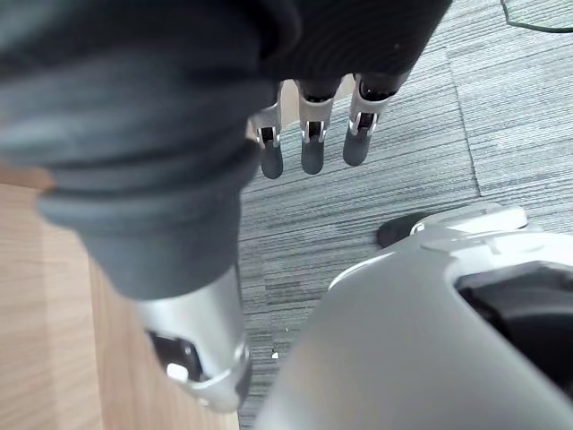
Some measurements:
distance camera point (381, 220)
In metres, please.
Answer: 0.570
distance camera point (327, 161)
In metres, please.
Answer: 0.611
distance camera point (488, 386)
In metres, please.
Answer: 0.055
distance camera point (549, 183)
In metres, please.
Answer: 0.472
